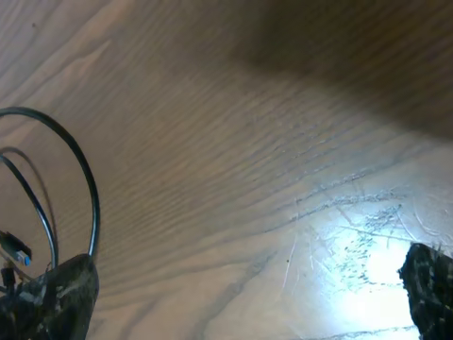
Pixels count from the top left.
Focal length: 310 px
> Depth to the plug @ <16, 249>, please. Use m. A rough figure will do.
0.31 m
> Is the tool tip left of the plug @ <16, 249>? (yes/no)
No
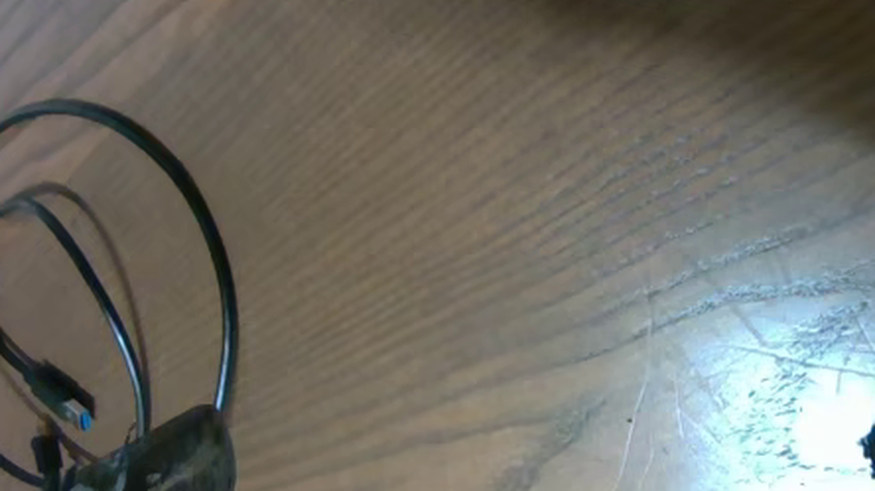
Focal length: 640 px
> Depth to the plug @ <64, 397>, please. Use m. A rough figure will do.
0.31 m
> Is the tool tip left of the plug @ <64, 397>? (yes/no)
No
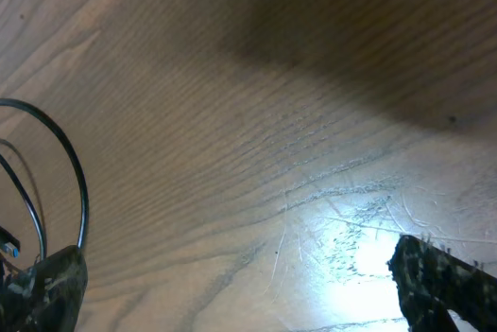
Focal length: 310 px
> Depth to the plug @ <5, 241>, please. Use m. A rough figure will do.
0.31 m
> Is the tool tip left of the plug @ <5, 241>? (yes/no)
No
